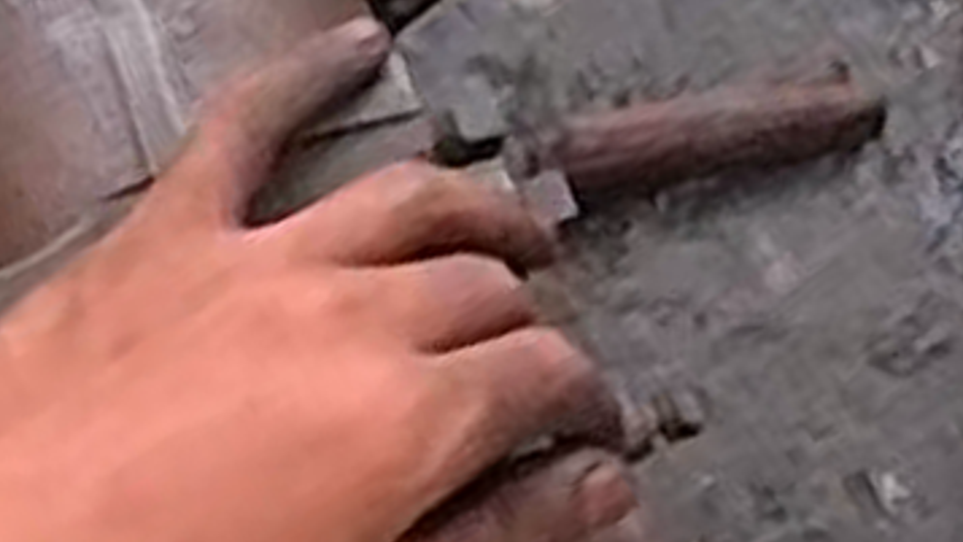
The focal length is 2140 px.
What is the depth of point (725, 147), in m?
0.637
